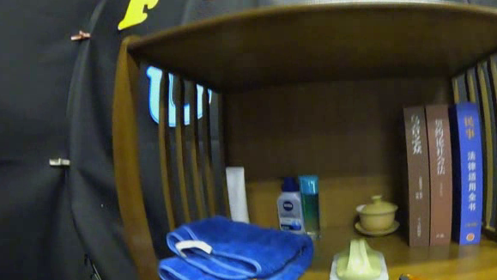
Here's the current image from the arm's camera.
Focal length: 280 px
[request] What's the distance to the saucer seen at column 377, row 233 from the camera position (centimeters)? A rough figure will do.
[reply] Maybe 45 cm.
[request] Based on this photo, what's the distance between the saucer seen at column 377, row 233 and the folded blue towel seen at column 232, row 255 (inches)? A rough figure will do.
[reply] approx 11 in
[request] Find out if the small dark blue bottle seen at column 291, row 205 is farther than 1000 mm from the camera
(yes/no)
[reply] no
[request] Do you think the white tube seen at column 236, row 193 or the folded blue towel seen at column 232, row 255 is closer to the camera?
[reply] The folded blue towel sits closer.
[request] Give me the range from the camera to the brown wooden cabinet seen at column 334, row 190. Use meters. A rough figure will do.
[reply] Around 0.57 m.
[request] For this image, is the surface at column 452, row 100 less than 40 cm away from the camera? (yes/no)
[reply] no
